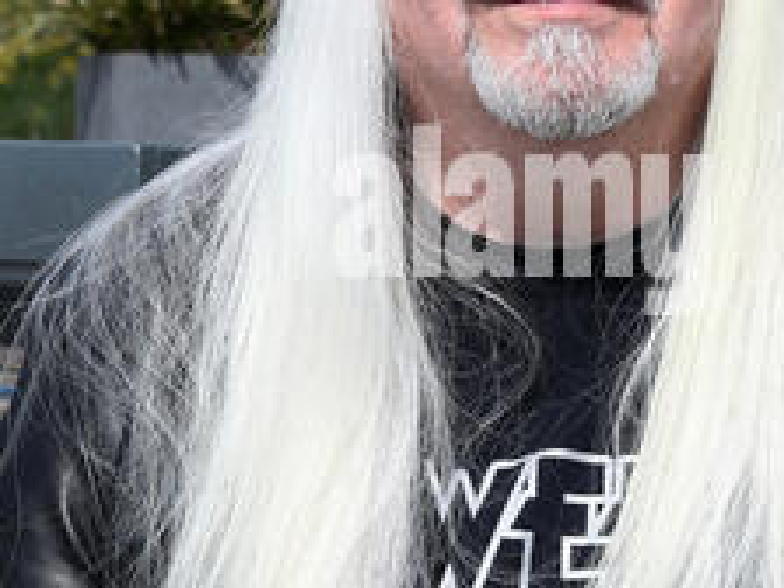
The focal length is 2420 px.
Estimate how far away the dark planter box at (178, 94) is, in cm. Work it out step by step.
Endpoints: (75, 90), (249, 98)
True size: about 32.5 cm
Apparent size = sqrt((249 - 75)^2 + (98 - 90)^2) = 174 px
Distance from the camera = focal length * true size / apparent size = 2420 * 32.5 / 174 = 452.0 cm
